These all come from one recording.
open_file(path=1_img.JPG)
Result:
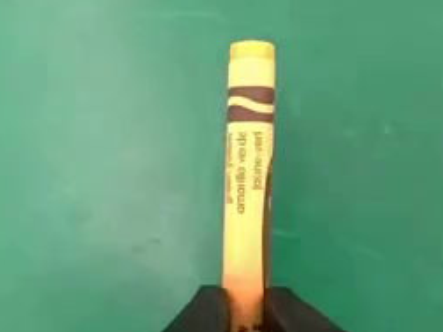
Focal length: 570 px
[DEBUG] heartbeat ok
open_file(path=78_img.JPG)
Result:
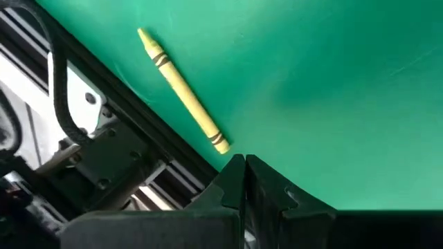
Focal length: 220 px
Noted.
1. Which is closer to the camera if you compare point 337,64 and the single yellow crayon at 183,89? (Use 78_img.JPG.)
Point 337,64.
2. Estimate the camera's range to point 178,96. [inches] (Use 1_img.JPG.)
5.5 inches.
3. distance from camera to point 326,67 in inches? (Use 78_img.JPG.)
4.4 inches.
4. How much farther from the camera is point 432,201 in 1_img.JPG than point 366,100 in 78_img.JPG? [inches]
0.9 inches.
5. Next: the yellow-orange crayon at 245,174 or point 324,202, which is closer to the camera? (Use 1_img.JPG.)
The yellow-orange crayon at 245,174.
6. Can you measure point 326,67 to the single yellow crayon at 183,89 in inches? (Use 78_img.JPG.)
3.6 inches.
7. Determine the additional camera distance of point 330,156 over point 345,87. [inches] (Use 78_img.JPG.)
1.2 inches.
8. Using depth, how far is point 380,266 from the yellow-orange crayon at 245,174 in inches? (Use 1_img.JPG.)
1.9 inches.
